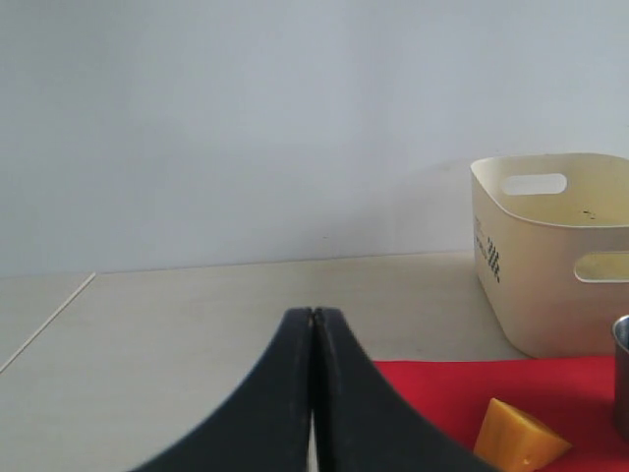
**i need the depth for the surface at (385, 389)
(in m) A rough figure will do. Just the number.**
0.08

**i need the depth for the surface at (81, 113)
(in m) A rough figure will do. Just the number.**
0.65

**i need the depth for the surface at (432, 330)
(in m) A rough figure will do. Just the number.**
0.52

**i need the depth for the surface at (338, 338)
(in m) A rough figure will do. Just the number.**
0.10

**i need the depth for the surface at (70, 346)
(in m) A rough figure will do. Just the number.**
0.55

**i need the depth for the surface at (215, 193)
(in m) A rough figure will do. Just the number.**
0.69

